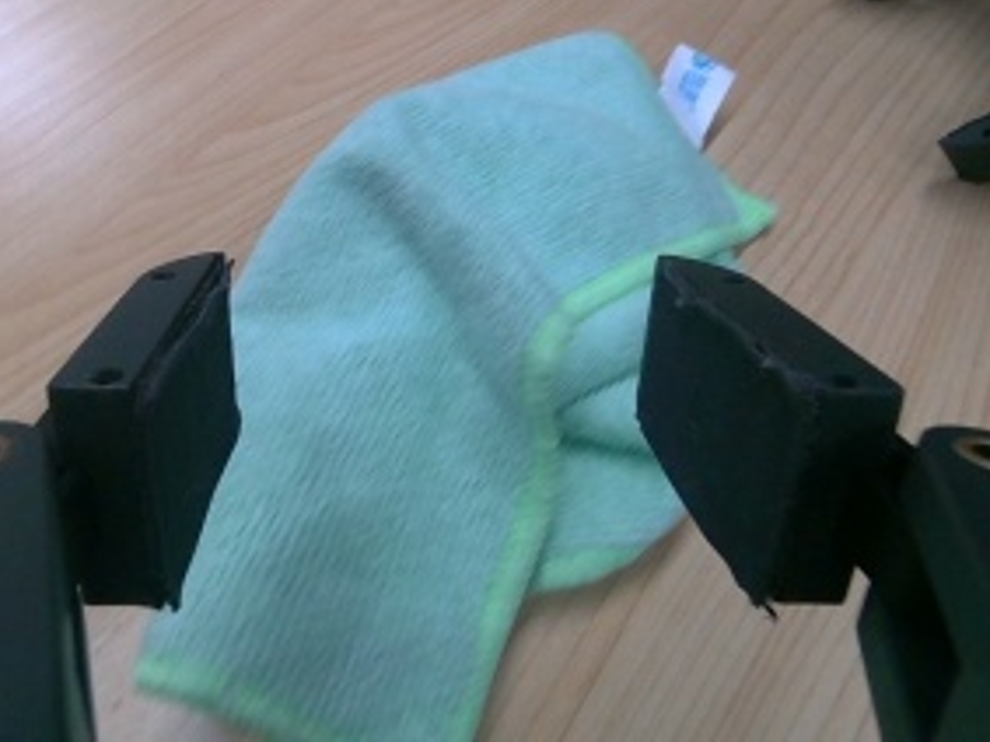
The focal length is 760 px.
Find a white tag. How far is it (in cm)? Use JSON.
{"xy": [697, 78], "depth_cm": 23.6}
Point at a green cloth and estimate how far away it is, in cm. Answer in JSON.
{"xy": [446, 484], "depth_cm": 16.4}
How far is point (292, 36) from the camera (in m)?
0.274
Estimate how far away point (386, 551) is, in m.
0.155
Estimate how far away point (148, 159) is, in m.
0.244
